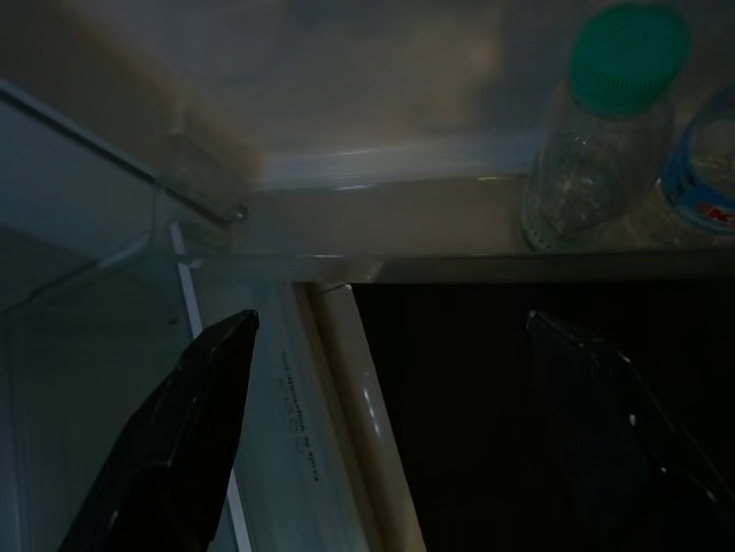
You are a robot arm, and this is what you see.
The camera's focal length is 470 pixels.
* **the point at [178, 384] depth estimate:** 3.0 inches
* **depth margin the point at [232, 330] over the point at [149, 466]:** 1.1 inches
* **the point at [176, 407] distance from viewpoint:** 2.9 inches
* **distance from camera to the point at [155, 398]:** 3.0 inches
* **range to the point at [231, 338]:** 3.5 inches
